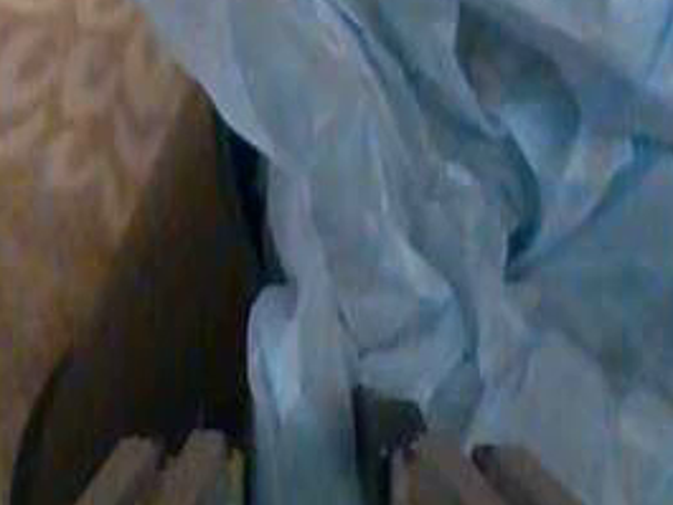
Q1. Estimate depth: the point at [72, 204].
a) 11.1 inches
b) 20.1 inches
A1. b

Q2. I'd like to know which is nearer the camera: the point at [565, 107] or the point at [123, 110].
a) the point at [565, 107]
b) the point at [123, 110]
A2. a

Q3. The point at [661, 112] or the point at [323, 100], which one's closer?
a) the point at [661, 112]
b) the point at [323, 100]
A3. b

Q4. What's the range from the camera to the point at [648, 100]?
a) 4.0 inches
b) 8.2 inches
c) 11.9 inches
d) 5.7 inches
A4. c

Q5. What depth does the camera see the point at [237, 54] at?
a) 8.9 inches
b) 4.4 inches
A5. a

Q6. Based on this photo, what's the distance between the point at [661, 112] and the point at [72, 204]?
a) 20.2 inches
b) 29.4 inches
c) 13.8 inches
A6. c

